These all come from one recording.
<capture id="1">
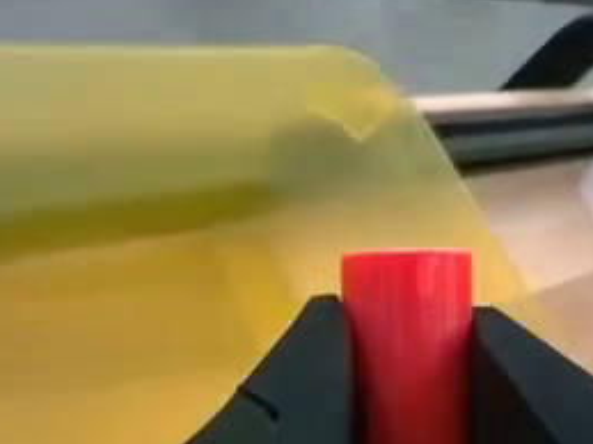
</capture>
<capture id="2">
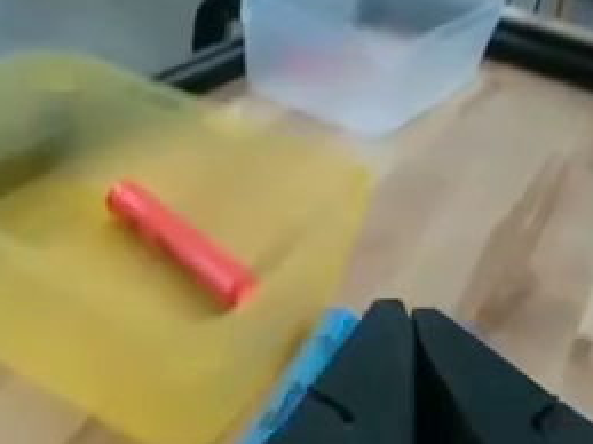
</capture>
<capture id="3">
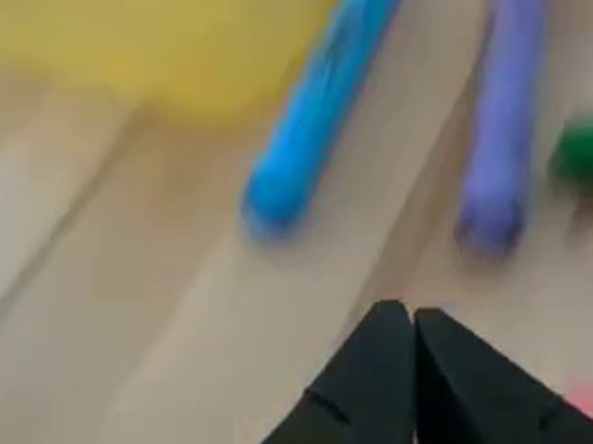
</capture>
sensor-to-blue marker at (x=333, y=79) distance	21.8 cm.
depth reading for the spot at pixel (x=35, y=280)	21.7 cm.
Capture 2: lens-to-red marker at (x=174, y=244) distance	33.0 cm.
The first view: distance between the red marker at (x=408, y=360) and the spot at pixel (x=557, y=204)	23.8 cm.
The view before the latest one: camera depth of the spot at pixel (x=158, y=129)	35.5 cm.
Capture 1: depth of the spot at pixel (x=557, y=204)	30.9 cm.
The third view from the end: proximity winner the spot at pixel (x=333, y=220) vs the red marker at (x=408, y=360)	The red marker at (x=408, y=360).
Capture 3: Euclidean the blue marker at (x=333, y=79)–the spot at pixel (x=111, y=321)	9.3 cm.
